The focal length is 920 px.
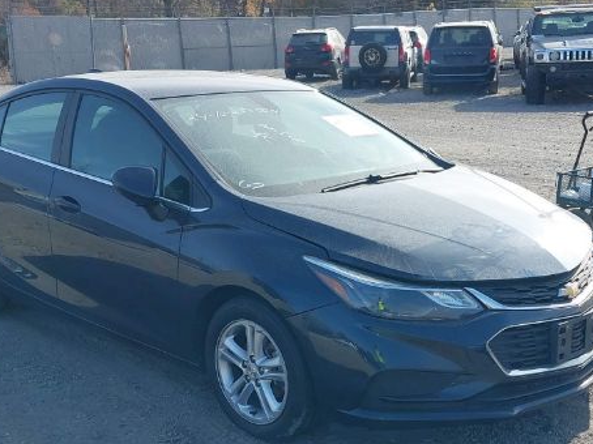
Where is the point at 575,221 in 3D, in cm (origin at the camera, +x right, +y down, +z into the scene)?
(151, 0, 498)

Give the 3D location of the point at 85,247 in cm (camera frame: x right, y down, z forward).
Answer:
(-118, 14, 521)

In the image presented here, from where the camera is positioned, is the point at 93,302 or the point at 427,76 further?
the point at 427,76

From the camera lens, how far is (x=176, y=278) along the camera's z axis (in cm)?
463

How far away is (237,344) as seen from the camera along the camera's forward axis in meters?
4.45

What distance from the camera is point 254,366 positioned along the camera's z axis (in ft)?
14.3

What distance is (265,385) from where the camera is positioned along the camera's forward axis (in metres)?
4.35

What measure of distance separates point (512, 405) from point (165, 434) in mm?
1724

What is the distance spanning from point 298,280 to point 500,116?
1485cm

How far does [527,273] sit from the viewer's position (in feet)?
13.5

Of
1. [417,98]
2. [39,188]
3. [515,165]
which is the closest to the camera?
[39,188]

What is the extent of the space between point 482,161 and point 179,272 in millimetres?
8655

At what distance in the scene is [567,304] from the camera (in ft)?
13.7

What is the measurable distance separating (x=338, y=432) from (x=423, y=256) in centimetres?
105

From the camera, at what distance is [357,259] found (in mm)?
4085

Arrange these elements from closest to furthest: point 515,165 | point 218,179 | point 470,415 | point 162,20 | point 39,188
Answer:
point 470,415 < point 218,179 < point 39,188 < point 515,165 < point 162,20

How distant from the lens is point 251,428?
4.41 meters

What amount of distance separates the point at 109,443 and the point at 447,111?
16300mm

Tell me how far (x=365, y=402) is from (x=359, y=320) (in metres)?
0.37

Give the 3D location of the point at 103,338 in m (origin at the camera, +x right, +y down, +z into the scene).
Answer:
(-1.13, 0.69, 5.44)

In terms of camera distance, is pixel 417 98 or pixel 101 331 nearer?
pixel 101 331

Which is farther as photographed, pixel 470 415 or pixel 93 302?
pixel 93 302

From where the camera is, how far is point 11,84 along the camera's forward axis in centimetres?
3314
